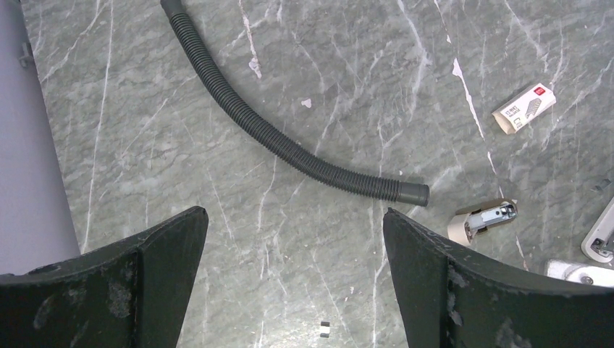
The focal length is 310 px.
| the hose forward offset from the jaw tips along the gripper's axis (mm) | 126 |
| sideways offset of the white cardboard staple box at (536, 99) from fingertips (mm) | right by 251 |
| the hose horizontal side vs hand | right |
| estimated depth of the white cardboard staple box (mm) | 332 |
